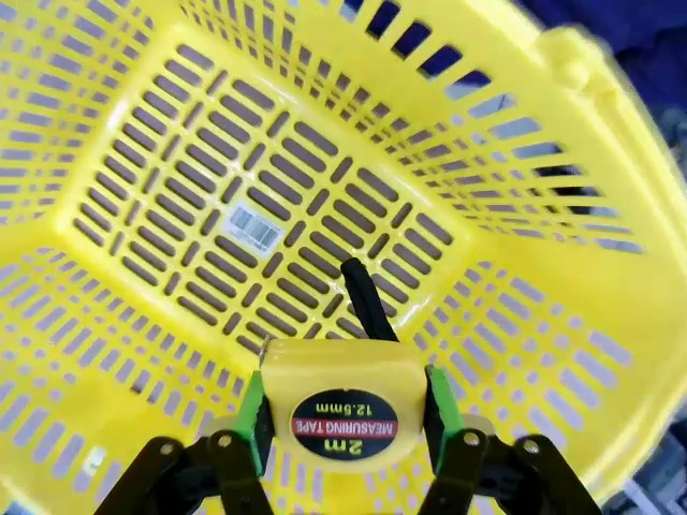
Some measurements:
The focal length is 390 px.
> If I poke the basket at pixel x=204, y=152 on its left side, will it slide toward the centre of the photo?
yes
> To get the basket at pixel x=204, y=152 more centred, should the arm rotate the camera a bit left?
yes
